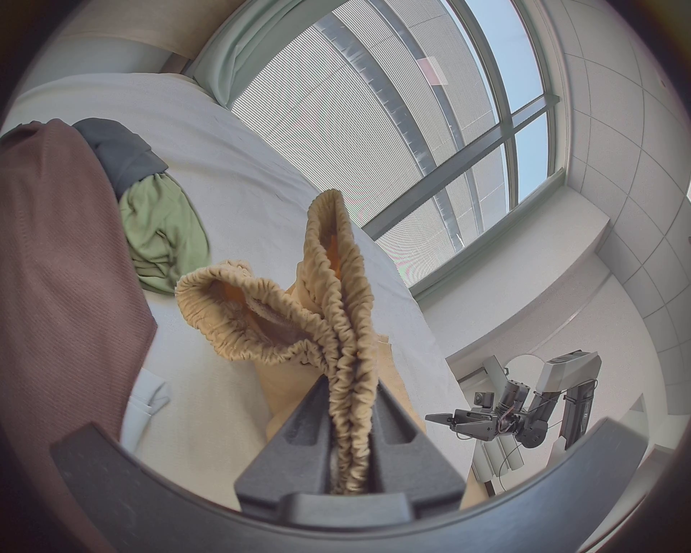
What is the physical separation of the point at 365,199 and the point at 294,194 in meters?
0.89

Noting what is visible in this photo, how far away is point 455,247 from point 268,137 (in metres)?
2.01

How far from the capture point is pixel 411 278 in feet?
6.73

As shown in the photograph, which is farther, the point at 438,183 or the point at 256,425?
the point at 438,183

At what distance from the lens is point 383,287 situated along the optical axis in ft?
2.55

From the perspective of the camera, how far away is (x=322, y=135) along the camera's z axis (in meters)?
0.92

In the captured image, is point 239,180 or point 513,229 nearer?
point 239,180

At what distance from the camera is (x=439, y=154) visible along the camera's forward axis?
121.3 centimetres

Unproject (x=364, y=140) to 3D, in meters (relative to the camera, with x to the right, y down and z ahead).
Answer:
(0.121, -0.861, 1.015)

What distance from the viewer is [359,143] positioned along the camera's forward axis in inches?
40.19

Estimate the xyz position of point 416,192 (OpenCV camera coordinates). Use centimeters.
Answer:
(56.2, -67.4, 134.9)

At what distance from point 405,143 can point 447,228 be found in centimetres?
94.7

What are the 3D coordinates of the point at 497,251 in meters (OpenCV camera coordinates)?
(1.701, -0.286, 1.724)

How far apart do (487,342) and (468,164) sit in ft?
6.32

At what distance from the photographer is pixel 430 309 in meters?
2.02

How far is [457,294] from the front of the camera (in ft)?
6.18

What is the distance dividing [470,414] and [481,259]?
2054mm

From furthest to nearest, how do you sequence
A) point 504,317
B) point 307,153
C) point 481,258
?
1. point 481,258
2. point 504,317
3. point 307,153

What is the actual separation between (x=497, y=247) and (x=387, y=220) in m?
1.41

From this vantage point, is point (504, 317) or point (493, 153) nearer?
point (493, 153)

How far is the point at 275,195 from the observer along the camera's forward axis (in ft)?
1.50

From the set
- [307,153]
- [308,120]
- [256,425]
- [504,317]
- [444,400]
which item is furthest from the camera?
[504,317]

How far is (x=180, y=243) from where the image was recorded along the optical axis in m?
0.14
